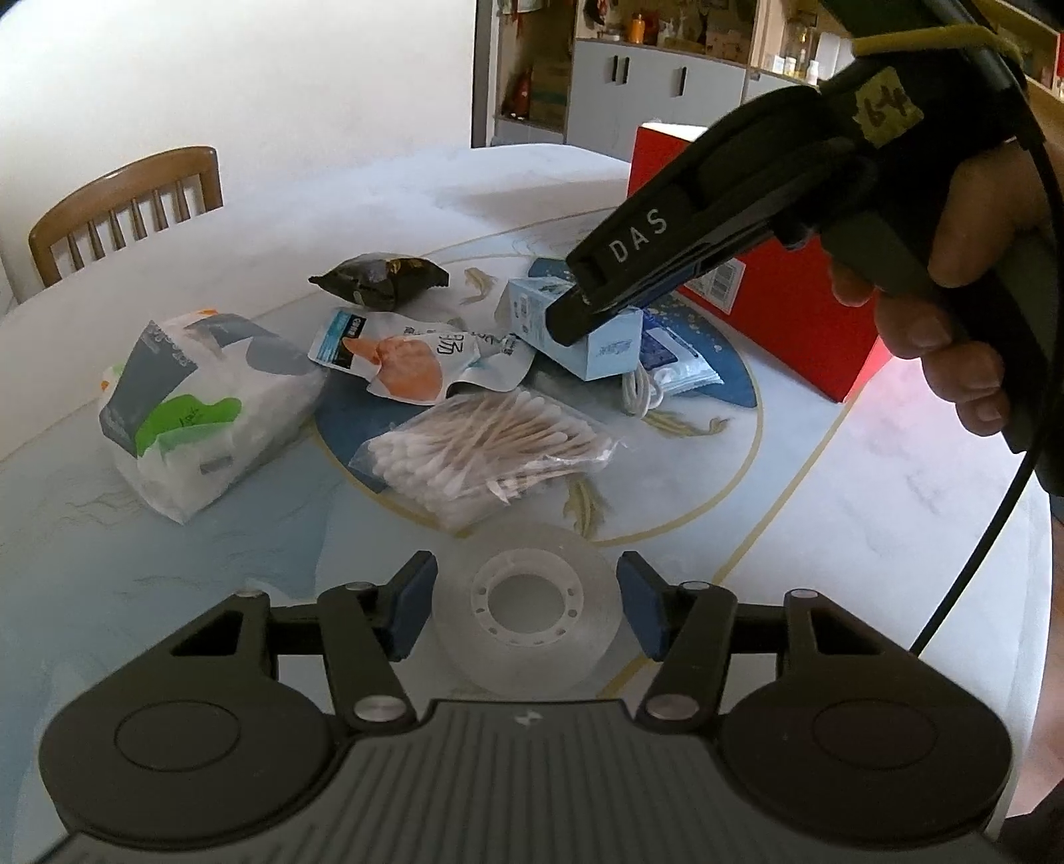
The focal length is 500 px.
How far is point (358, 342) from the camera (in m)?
0.228
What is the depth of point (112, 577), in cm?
14.8
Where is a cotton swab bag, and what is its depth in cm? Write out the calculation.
Position in the image: (486, 446)
Opposite edges: (394, 492), (576, 410)
Size in the image = sqrt((576 - 394)^2 + (492 - 410)^2) = 200 px
Real size ≈ 8.1 cm
Distance from the camera = focal length * real size / size in the image = 500 * 8.1 / 200 = 20.2 cm
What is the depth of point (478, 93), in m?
2.524
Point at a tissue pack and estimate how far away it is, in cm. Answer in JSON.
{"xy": [200, 413], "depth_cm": 17.2}
